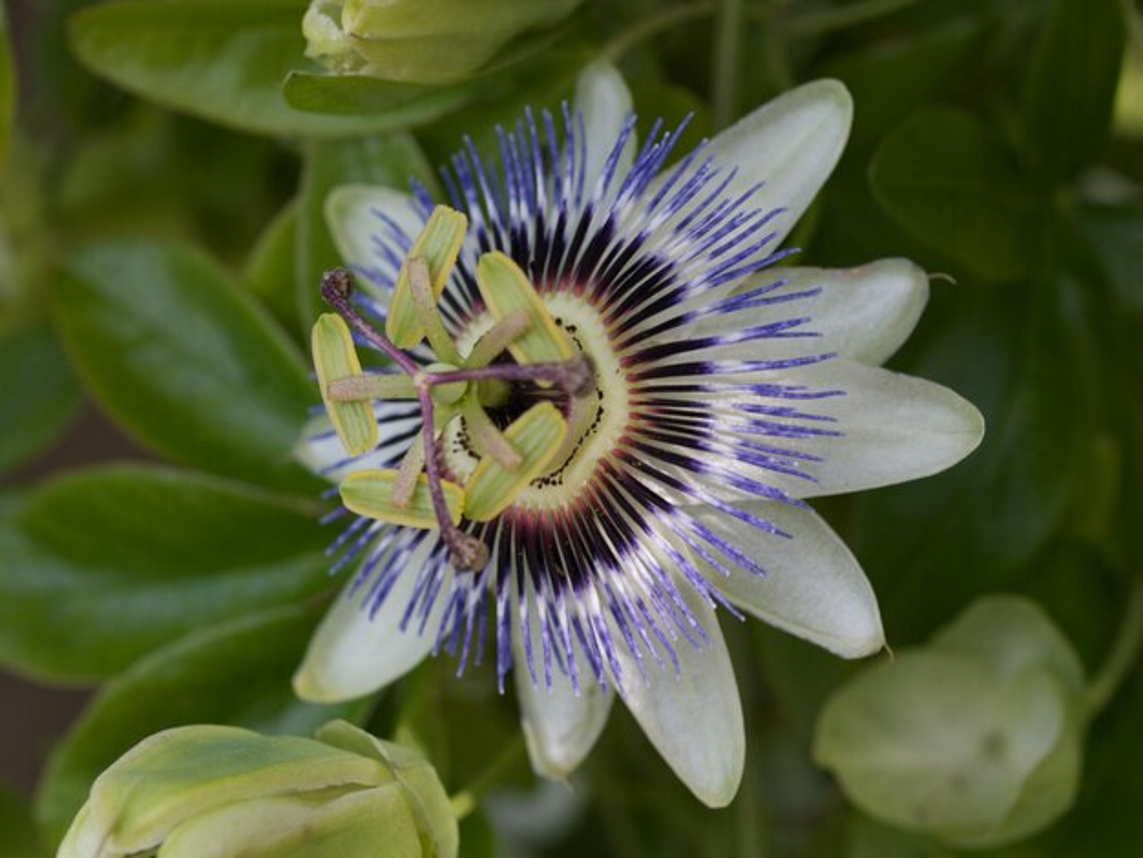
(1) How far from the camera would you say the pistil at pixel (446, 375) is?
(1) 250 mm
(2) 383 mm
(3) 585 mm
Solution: 1
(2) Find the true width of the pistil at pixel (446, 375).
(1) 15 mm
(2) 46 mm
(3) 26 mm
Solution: 3
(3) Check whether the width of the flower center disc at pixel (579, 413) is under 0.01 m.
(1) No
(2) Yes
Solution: 1
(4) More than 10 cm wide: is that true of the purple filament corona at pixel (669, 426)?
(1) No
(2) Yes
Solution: 1
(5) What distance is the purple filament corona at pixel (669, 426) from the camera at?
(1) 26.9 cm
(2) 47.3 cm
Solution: 1
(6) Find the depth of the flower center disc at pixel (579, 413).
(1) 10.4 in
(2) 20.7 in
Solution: 1
